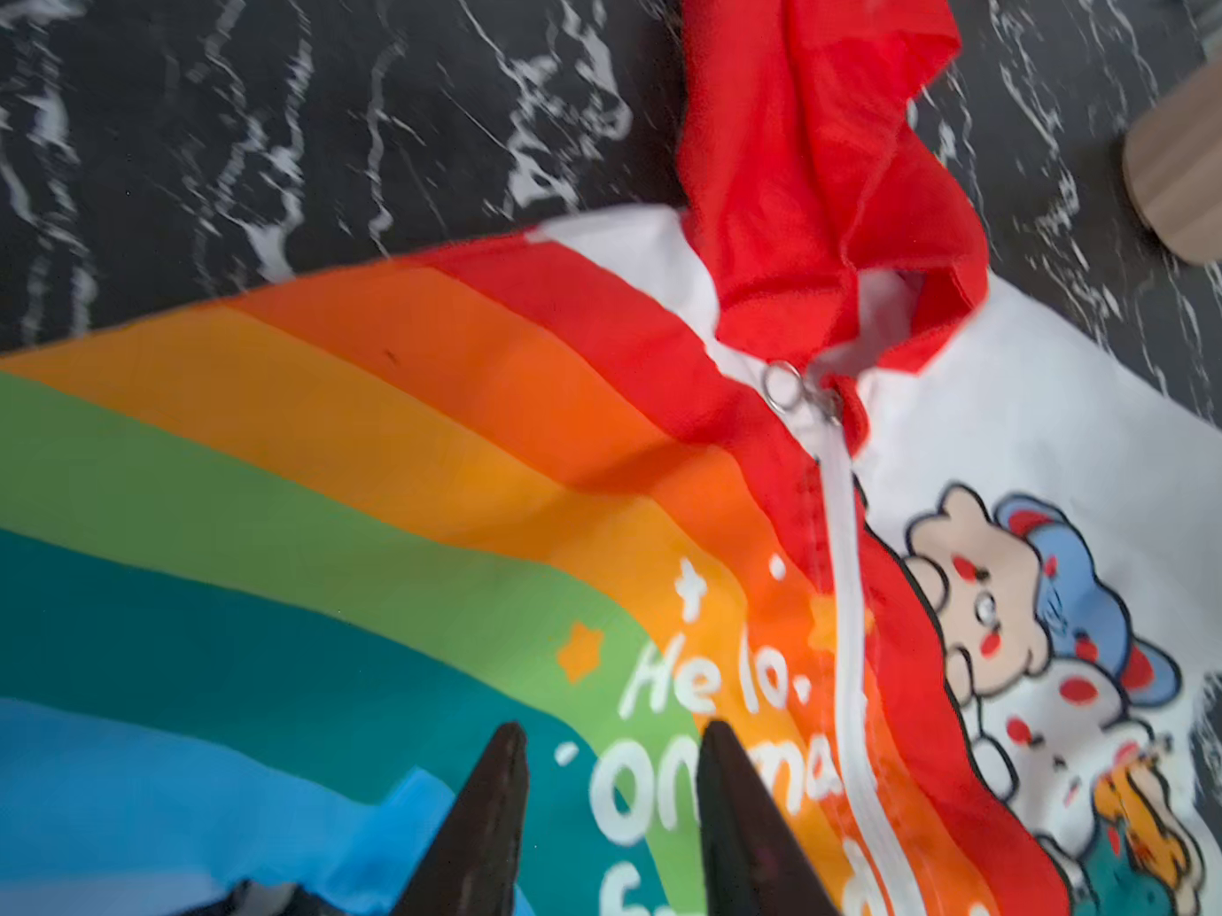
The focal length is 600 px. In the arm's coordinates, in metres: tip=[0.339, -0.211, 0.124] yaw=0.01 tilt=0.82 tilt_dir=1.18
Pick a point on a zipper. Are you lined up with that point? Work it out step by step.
Zipper: at (810, 406)
Where the gripper would land if it went straight down: (507, 683)
Offset right in the picture: about 0.124 m
Offset up in the picture: about 0.094 m
Picture right, in the arm's axes = (cos(yaw), sin(yaw)) = (cos(0.01), sin(0.01)) = (1.000, 0.010)
Picture up, in the arm's axes = (-sin(yaw), cos(yaw)) = (-0.010, 1.000)
Move = offset right * picture right + offset up * picture up = 0.124 * (1.000, 0.010) + 0.094 * (-0.010, 1.000) = (0.123, 0.095) m
Target = tip + move = (0.339, -0.211) + (0.123, 0.095) = (0.462, -0.116) m
Distance to move = sqrt(0.123^2 + 0.095^2) = 0.155 m
Lined up (within 0.02 m)? 0.155 >= 0.02, so no
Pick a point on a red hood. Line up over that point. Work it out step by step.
Red hood: at (816, 11)
Where the gripper would land if it went straight down: (507, 683)
Offset right in the picture: about 0.122 m
Offset up in the picture: about 0.257 m
Picture right, in the arm's axes = (cos(yaw), sin(yaw)) = (cos(0.01), sin(0.01)) = (1.000, 0.010)
Picture up, in the arm's axes = (-sin(yaw), cos(yaw)) = (-0.010, 1.000)
Move = offset right * picture right + offset up * picture up = 0.122 * (1.000, 0.010) + 0.257 * (-0.010, 1.000) = (0.119, 0.258) m
Target = tip + move = (0.339, -0.211) + (0.119, 0.258) = (0.458, 0.047) m
Distance to move = sqrt(0.119^2 + 0.258^2) = 0.284 m
Lined up to begin with (within 0.02 m)? 0.284 >= 0.02, so no
